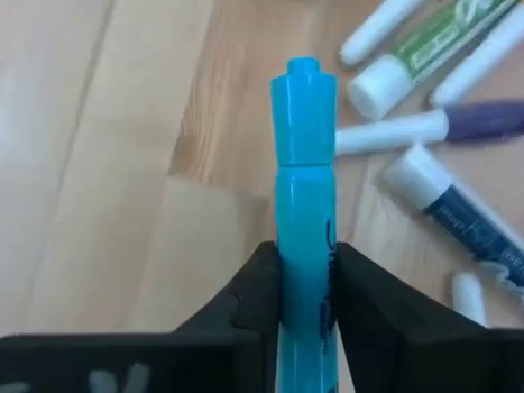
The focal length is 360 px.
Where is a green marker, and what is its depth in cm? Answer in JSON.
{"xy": [387, 80], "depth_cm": 13.2}
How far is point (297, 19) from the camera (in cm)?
15.4
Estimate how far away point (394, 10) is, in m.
0.143
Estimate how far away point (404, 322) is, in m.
0.061
